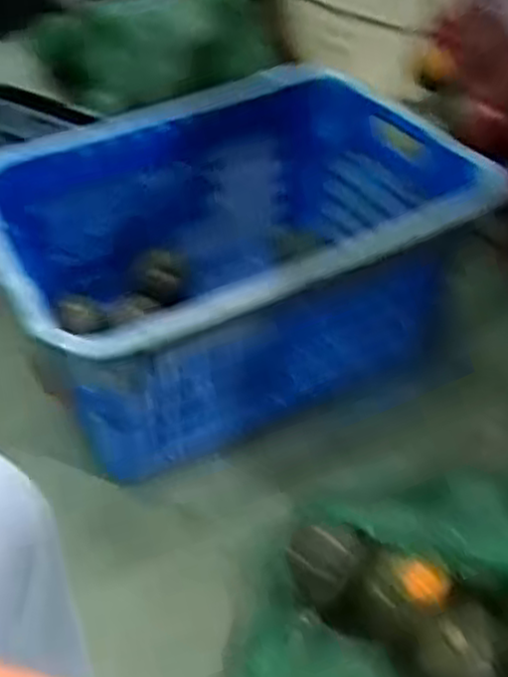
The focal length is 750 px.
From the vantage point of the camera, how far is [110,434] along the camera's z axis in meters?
0.88

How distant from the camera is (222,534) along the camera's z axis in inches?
34.92

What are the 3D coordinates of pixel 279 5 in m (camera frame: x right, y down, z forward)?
(0.052, -0.684, 1.551)

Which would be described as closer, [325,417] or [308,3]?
[325,417]

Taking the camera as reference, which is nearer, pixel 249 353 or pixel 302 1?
pixel 249 353

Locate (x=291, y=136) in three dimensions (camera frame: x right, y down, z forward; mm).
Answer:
(57, -312, 1169)

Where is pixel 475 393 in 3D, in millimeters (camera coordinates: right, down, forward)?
(304, 76, 1053)

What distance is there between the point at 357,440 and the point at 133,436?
0.34 meters

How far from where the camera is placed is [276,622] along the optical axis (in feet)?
2.62

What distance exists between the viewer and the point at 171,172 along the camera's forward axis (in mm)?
1143

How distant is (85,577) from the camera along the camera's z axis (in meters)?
0.87

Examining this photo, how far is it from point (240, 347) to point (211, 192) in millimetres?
438

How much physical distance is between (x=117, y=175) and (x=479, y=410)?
24.13 inches

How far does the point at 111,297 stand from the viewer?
3.830 ft

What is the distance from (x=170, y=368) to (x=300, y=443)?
32.0 centimetres

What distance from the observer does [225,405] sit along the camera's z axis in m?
0.93

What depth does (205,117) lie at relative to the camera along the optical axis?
1.09 m

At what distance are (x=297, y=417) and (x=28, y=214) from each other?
0.48m

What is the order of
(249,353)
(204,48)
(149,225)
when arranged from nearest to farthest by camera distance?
(249,353), (149,225), (204,48)

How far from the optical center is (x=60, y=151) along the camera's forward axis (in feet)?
3.30

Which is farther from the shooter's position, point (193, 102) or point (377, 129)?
point (377, 129)

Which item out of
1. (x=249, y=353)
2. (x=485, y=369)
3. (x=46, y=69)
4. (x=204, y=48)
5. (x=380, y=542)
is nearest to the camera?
(x=380, y=542)

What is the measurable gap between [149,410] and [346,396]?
0.34m
